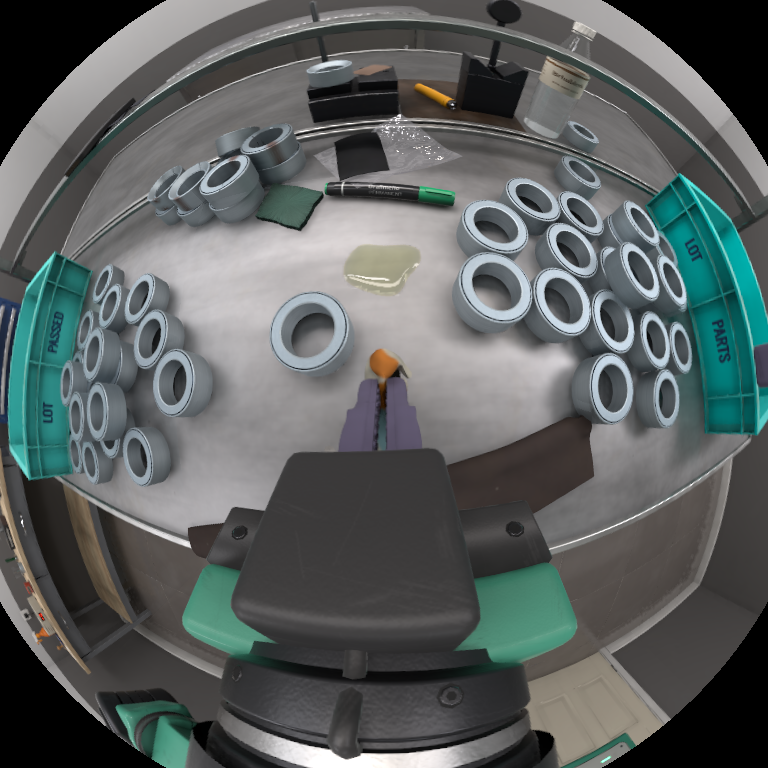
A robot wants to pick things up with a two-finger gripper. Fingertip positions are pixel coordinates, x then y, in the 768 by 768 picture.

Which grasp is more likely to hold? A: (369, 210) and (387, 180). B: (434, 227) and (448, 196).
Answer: A

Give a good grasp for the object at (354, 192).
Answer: [[379, 212], [386, 178]]

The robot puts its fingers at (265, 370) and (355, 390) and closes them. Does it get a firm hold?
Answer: No

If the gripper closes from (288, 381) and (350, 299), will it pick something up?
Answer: Yes

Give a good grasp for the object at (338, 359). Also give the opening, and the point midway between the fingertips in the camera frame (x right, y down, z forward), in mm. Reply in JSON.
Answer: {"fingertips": [[282, 376], [350, 300]], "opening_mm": 89, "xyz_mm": [-59, -40, 222]}

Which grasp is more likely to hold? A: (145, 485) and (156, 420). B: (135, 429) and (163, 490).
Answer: A

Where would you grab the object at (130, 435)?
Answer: [[152, 422], [155, 488]]

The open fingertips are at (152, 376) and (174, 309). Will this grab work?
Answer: Yes

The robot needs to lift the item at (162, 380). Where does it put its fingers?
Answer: [[151, 373], [177, 311]]

